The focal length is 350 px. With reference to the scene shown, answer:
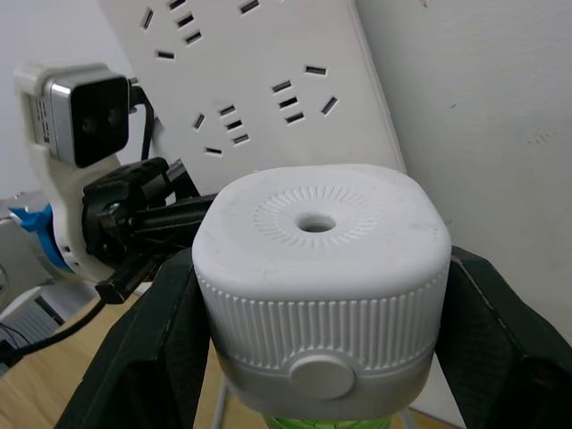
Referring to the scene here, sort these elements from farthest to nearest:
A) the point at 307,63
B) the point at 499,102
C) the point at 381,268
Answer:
the point at 499,102
the point at 307,63
the point at 381,268

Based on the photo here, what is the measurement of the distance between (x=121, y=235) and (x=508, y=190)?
19.5 centimetres

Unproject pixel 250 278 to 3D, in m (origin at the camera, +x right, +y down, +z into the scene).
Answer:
(-0.006, 0.012, 0.066)

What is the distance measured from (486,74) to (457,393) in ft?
0.467

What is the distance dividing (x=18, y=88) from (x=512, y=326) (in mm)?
185

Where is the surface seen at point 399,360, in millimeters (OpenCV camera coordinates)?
(23, 30, 71)

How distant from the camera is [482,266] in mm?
74

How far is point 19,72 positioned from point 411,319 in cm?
17.0

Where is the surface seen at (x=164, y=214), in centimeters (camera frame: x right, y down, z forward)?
(-5.8, 0.0, 16.8)

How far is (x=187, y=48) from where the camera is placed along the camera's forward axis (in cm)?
12.8

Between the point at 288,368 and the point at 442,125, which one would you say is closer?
the point at 288,368

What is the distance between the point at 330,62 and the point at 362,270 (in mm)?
81

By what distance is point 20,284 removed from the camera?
0.654 feet

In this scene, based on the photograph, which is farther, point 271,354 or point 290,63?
point 290,63

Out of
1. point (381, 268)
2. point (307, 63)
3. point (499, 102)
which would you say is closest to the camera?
point (381, 268)

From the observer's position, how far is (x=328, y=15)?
0.360 feet

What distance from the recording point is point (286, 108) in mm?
129

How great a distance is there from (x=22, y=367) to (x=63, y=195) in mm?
540

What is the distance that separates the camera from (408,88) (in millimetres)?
177

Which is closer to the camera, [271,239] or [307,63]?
[271,239]

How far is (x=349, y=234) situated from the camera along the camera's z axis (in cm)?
7.7

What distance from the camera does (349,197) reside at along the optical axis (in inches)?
3.63

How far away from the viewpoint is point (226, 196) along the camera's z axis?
96 mm
